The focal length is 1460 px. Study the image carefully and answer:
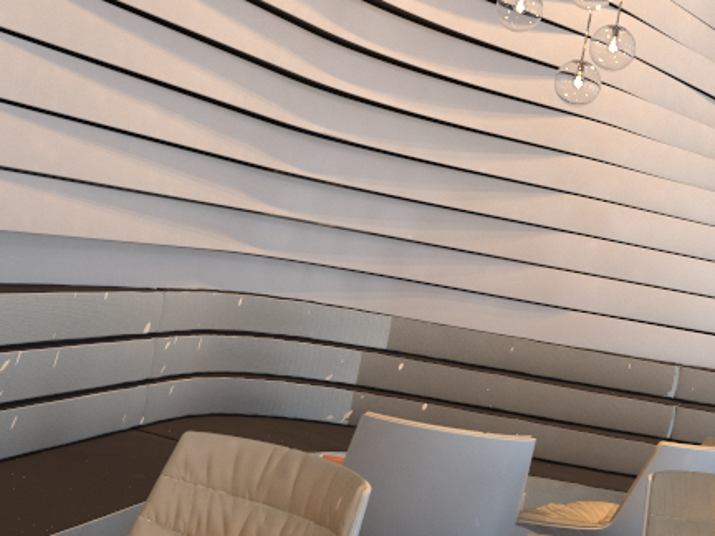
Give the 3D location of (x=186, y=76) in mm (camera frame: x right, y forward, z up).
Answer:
(-562, 4936, 632)

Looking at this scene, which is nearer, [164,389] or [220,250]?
[164,389]

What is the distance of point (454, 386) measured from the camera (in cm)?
672

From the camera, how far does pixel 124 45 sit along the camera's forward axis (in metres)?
4.55

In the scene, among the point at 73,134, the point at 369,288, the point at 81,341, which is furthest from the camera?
the point at 369,288

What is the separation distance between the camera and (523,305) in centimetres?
684

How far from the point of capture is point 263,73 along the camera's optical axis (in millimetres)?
5486

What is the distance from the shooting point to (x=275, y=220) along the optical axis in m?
6.29

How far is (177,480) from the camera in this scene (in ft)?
11.0

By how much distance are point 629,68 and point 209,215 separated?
2393 millimetres

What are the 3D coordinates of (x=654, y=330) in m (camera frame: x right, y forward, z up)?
(1.45, 7.01, -0.30)

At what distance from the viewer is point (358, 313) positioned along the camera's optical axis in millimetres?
6704

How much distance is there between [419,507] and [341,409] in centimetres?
241

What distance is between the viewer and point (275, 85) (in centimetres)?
560

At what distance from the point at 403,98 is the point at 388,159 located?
334 millimetres

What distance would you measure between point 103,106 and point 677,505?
2102 mm

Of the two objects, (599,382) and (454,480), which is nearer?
(454,480)

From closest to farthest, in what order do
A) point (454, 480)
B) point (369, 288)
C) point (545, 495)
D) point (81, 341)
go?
point (454, 480) → point (81, 341) → point (545, 495) → point (369, 288)

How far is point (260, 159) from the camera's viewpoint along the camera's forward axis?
18.9ft

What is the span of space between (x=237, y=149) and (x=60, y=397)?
3.95ft

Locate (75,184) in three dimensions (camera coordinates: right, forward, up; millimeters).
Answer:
(-865, 4624, 256)

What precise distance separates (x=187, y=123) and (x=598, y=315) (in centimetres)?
275

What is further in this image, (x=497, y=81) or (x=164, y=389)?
(x=497, y=81)
